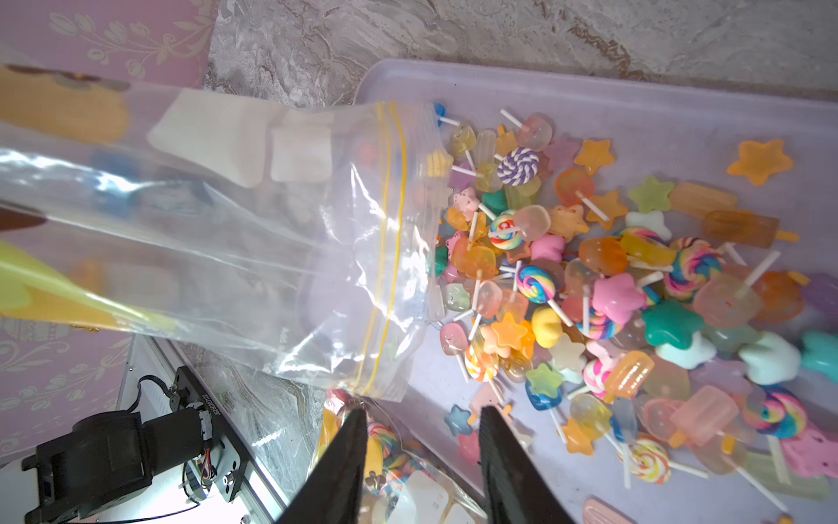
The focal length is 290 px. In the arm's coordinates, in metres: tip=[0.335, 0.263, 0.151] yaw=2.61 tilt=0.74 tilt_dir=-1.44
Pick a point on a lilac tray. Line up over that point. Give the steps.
Lilac tray: pixel (676, 132)
Going straight down, the gripper lands at: (505, 355)
Gap right in the image ≈ 0.099 m
Gap up in the image ≈ 0.126 m
Image right, in the arm's axes = (cos(yaw), sin(yaw)) = (cos(2.61), sin(2.61)) = (-0.862, 0.507)
Image up, in the arm's axes = (-sin(yaw), cos(yaw)) = (-0.507, -0.862)
Move = gap right × image right + gap up × image up = 0.099 × (-0.862, 0.507) + 0.126 × (-0.507, -0.862) = (-0.149, -0.058) m
New position = tip + move = (0.335, 0.263) + (-0.149, -0.058) = (0.186, 0.205) m
Distance to move = √((-0.149)² + (-0.058)²) = 0.160 m
Lined up before moving (within 0.02 m)? 0.160 ≥ 0.02, so no
